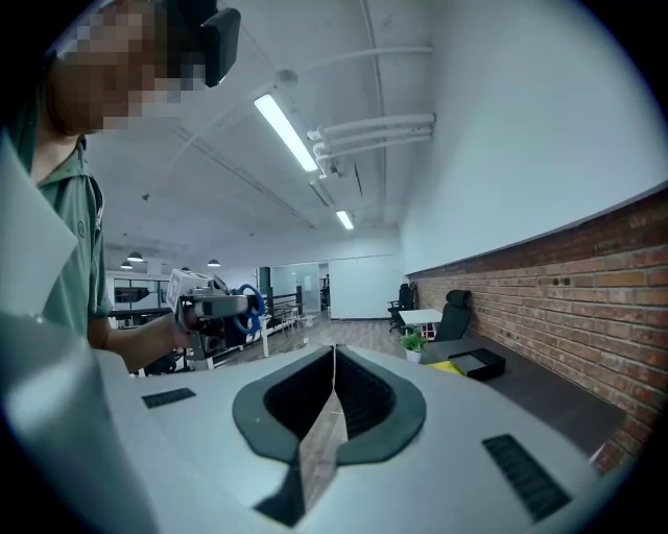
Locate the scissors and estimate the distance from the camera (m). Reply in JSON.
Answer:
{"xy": [258, 310], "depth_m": 0.218}

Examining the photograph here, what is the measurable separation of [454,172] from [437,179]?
38.8 cm

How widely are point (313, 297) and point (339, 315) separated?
3.451ft

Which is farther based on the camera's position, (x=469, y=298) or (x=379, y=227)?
(x=379, y=227)

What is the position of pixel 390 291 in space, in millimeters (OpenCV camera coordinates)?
(1659, 690, 4584)

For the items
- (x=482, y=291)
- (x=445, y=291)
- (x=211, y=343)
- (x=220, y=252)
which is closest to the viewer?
(x=211, y=343)

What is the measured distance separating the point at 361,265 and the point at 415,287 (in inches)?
71.96

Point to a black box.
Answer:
(474, 363)

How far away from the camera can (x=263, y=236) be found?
17.152ft

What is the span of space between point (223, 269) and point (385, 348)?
5.944 meters

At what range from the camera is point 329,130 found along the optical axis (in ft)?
4.074

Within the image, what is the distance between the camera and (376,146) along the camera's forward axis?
55.51 inches

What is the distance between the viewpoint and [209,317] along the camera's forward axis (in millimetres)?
193

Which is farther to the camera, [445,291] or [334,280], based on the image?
[334,280]

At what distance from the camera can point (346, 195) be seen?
8.215ft

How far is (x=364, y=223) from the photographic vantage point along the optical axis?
4.748m

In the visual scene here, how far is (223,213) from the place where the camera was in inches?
138.10

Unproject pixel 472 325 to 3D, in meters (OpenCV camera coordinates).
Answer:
(1.270, 0.534, 1.152)

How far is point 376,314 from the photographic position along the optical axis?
4652 millimetres
